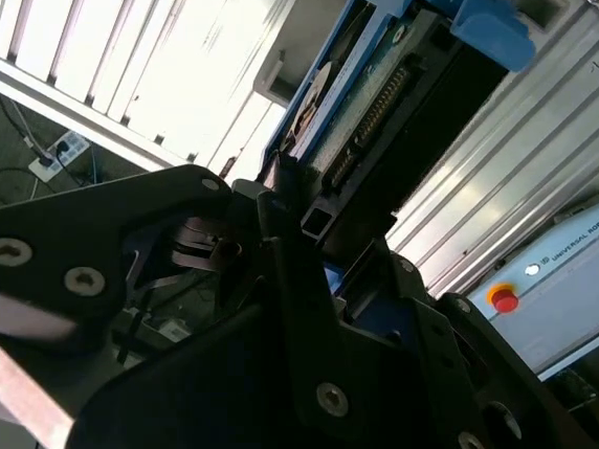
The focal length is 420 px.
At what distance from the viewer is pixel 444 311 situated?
11.8cm

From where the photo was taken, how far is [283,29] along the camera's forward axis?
0.392 metres

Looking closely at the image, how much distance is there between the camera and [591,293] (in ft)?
1.771

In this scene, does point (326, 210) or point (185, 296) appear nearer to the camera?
point (326, 210)

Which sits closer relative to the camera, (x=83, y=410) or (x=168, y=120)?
(x=83, y=410)

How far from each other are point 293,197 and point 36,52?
1.360 feet

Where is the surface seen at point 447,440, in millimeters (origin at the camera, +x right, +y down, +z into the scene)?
(24, 35, 68)

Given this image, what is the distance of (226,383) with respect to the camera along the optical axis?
0.067m

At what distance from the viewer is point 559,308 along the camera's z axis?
0.553 m

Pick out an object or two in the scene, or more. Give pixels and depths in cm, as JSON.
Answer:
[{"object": "disk", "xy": [378, 110], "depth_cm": 11.4}]

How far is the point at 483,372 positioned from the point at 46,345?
95 mm

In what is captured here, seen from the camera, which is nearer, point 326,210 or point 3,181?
point 326,210

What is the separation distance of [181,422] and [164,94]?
1.397 ft

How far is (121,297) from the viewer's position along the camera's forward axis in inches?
2.72

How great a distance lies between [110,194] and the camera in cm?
8.8

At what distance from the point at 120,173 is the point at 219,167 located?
1.044m

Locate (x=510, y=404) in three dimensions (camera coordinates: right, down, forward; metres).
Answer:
(0.048, 0.041, 0.095)

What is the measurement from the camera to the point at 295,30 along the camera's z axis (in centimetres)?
39.1
